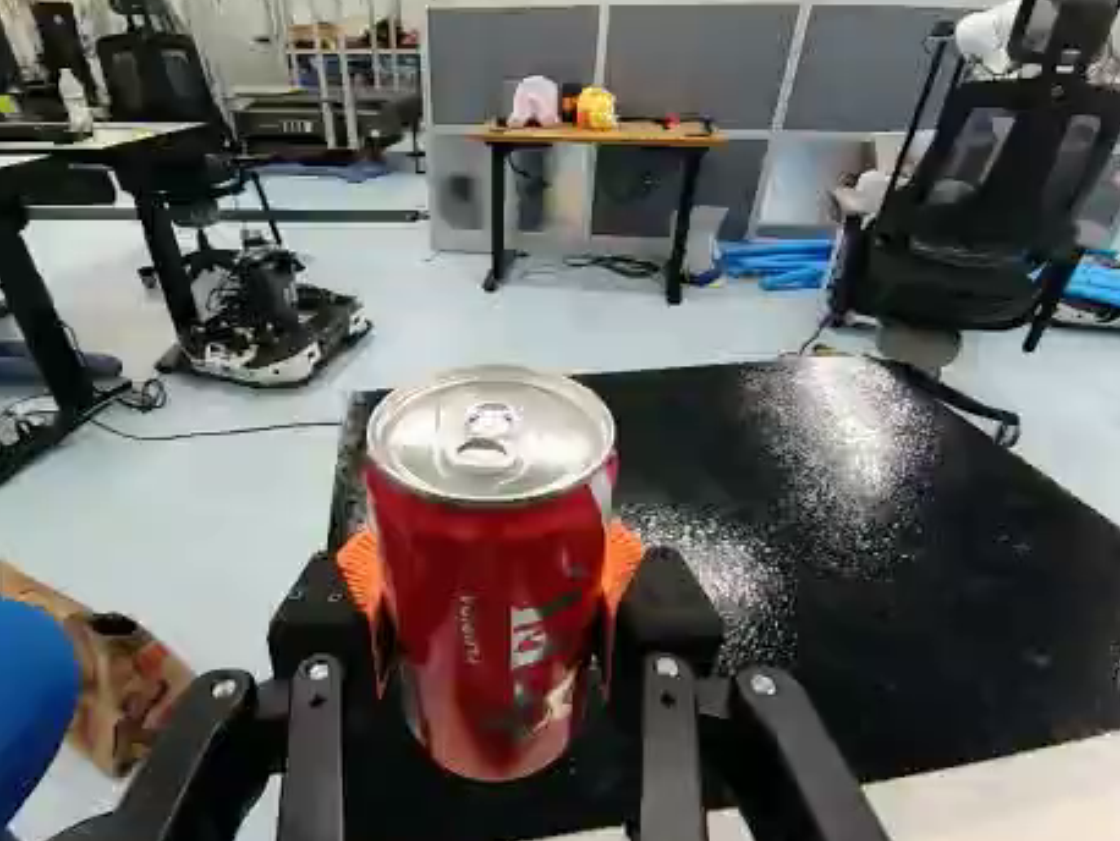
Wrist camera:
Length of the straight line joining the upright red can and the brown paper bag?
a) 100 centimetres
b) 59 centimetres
a) 100 centimetres
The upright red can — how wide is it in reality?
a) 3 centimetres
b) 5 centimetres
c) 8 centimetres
b) 5 centimetres
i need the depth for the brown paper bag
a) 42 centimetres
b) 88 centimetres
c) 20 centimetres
b) 88 centimetres
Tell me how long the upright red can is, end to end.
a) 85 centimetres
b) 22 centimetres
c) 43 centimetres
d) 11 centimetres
d) 11 centimetres
